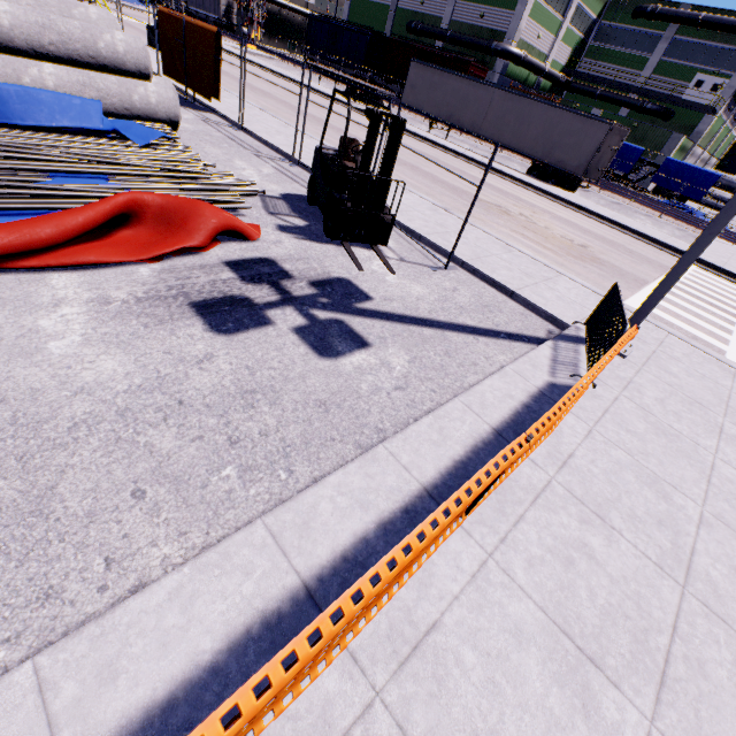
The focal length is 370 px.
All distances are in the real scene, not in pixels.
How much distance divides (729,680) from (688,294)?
489 inches

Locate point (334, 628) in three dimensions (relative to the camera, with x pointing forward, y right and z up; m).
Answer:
(1.40, -0.13, -0.99)

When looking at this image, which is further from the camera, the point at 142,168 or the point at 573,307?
the point at 573,307

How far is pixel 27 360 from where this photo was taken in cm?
328

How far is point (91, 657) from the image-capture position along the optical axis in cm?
187

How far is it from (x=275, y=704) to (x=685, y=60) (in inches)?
2341

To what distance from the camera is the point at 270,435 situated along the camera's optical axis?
3350mm

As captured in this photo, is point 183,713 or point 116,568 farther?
point 116,568

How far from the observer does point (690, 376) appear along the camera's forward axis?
6316mm

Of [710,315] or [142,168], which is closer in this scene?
[142,168]

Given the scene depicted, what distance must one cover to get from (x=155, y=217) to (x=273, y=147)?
736 cm

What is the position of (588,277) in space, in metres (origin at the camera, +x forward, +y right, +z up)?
(10.09, 6.04, 2.48)

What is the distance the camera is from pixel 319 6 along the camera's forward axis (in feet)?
214

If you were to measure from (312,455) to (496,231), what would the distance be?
10.3 metres

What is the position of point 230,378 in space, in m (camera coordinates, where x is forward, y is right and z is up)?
(3.74, -1.40, -0.11)

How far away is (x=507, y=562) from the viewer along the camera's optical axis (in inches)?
112

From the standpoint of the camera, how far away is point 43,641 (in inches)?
77.8

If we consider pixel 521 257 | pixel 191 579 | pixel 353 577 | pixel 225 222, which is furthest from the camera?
pixel 521 257

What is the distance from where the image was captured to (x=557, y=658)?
2432mm

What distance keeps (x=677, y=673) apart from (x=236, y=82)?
2813 cm

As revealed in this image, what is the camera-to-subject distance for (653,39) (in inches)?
1544

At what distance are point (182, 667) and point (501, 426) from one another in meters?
3.37

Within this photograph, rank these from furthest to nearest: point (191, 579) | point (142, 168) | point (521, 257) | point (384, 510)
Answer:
point (521, 257) → point (142, 168) → point (384, 510) → point (191, 579)
